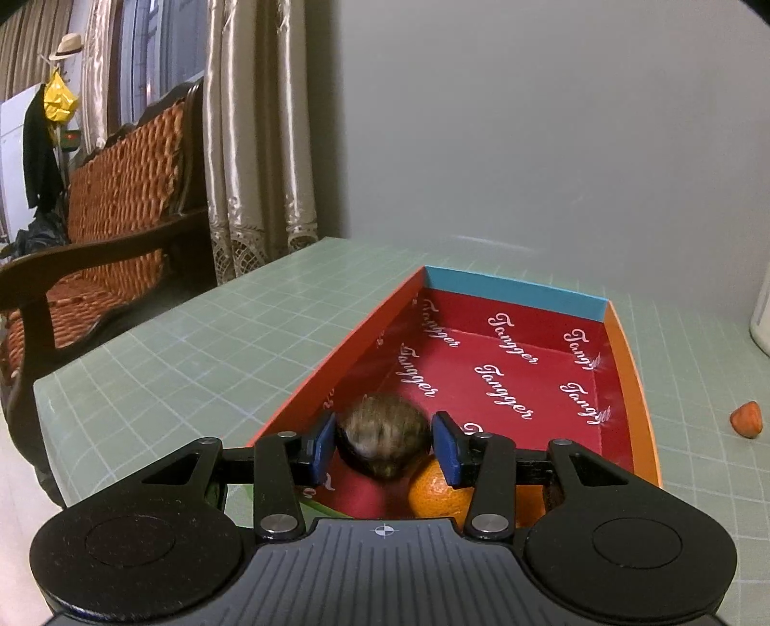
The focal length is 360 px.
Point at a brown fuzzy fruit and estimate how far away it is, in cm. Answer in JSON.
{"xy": [383, 429], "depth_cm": 13.3}
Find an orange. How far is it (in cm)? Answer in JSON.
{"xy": [436, 499], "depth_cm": 13.7}
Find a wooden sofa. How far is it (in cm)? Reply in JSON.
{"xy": [121, 193], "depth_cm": 83.9}
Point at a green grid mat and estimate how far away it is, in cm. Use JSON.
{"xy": [193, 347], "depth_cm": 30.5}
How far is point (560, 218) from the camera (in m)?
0.466
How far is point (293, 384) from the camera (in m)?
0.260
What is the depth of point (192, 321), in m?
0.351
